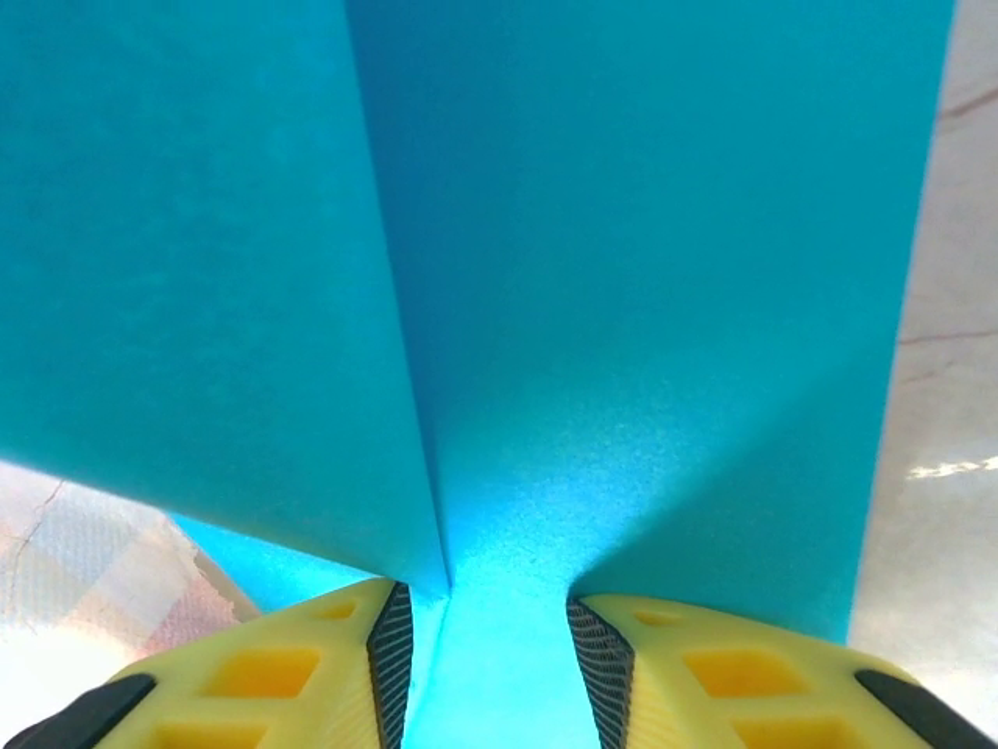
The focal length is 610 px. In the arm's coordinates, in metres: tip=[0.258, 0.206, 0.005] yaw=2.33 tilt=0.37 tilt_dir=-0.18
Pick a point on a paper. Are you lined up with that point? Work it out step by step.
Paper: at (624, 234)
Where the gripper would land: (501, 607)
Error right in the picture: about 0.010 m
Error up in the picture: about 0.060 m
Picture right, in the arm's axes = (cos(yaw), sin(yaw)) = (cos(2.33), sin(2.33)) = (-0.688, 0.725)
Picture up, in the arm's axes = (-sin(yaw), cos(yaw)) = (-0.725, -0.688)
Move = error right * picture right + error up * picture up = 0.010 * (-0.688, 0.725) + 0.060 * (-0.725, -0.688) = (-0.050, -0.034) m
New position = tip + move = (0.258, 0.206) + (-0.050, -0.034) = (0.208, 0.172) m
Distance to move = sqrt((-0.050)^2 + (-0.034)^2) = 0.060 m
Lined up (within 0.02 m)? 0.060 >= 0.02, so no
